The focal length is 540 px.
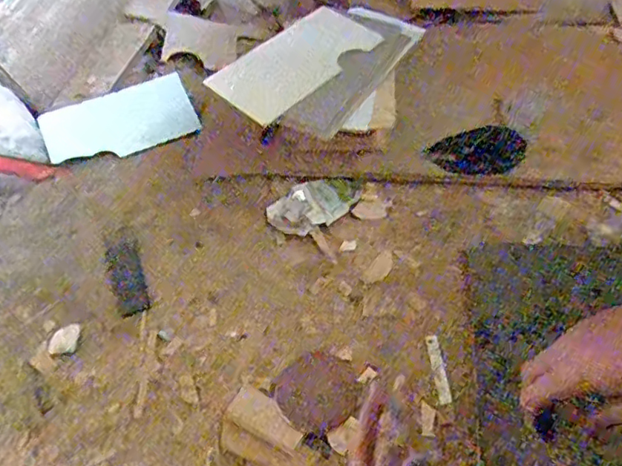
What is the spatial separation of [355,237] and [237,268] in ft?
0.562

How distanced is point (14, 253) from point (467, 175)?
682 millimetres

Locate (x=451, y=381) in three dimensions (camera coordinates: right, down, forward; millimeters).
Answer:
(171, 180, 657)

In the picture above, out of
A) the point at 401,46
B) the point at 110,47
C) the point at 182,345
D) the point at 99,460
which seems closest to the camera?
the point at 99,460

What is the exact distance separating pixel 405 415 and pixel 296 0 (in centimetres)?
75.1

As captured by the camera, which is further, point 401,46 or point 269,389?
point 401,46

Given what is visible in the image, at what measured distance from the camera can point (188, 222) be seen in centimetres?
82.5

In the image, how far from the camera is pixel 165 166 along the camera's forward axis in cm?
87.4

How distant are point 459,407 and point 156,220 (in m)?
0.505

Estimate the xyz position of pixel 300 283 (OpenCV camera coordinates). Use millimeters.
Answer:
(-14, 70, 746)

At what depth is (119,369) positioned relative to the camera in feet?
2.365

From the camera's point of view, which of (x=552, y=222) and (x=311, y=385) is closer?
(x=311, y=385)

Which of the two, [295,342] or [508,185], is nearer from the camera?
[295,342]

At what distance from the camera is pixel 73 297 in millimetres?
783

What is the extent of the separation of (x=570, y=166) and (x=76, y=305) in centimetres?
74.1

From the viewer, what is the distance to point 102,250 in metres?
0.818

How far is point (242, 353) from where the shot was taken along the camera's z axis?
27.48 inches

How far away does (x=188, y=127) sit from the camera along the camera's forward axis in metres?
0.894

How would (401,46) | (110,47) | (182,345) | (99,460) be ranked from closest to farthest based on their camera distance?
(99,460)
(182,345)
(401,46)
(110,47)

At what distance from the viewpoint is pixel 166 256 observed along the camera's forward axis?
2.627 feet

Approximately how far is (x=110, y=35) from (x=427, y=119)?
57.4cm

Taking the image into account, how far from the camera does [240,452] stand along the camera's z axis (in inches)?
24.91

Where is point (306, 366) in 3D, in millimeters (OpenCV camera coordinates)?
(-6, 166, 675)
